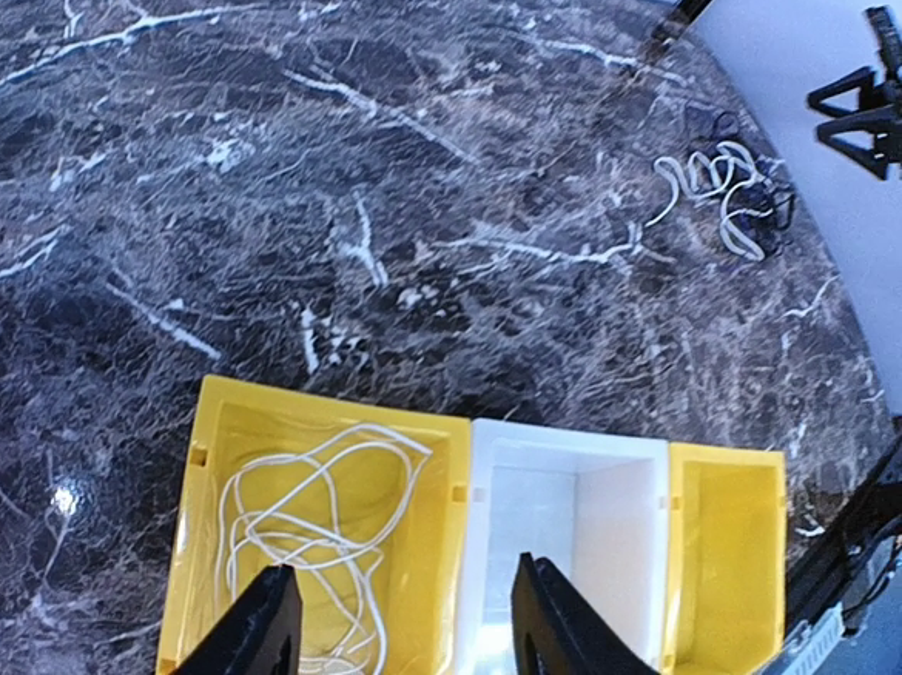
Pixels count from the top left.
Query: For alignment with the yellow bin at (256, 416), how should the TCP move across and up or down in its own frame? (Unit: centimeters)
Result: To center the yellow bin at (256, 416) on the tool axis, the gripper moves 6.4 cm to the left and 4.7 cm down.
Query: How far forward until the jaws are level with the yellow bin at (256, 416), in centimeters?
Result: Still 12.1 cm.
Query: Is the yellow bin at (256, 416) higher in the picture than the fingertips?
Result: Yes.
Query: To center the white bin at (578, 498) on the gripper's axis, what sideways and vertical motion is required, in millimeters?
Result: To line the gripper up with the white bin at (578, 498) in its own frame, it should move 115 mm to the right and 153 mm down.
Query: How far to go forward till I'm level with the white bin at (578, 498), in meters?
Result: Something like 0.174 m.
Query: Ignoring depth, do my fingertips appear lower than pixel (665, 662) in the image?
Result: No.
